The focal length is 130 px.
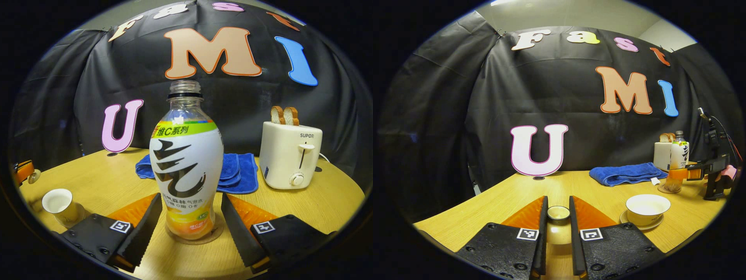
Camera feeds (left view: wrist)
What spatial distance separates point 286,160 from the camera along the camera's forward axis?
0.185m

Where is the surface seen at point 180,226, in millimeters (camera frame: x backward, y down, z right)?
(-101, 102, -9)

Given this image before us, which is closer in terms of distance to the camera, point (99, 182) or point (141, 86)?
point (99, 182)

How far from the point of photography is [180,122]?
0.276 feet

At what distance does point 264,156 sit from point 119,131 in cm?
66.5

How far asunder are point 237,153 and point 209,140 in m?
0.433

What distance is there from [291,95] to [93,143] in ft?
3.483

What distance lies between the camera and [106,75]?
0.513 m

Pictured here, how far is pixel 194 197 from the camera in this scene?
0.284 ft

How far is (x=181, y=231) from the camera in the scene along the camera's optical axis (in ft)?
0.337

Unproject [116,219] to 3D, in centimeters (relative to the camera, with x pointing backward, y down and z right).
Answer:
(-7.1, 7.4, -6.0)

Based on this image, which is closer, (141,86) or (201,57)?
(201,57)

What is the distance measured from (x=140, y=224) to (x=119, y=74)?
0.716 metres

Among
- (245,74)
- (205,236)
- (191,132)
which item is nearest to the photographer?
(191,132)

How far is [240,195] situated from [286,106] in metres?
0.417

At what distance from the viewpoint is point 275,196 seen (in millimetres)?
190

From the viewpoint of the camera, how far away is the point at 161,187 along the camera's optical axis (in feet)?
0.311

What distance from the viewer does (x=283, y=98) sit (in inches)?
13.71

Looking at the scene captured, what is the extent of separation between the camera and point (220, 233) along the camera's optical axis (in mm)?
125

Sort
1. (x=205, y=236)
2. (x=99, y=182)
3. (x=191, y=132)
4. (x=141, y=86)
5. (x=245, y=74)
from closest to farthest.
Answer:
(x=191, y=132) → (x=205, y=236) → (x=99, y=182) → (x=245, y=74) → (x=141, y=86)

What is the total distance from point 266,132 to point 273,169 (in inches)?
5.45

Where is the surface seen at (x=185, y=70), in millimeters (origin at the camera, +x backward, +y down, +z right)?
(-437, -324, -11)

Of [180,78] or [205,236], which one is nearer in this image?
[205,236]
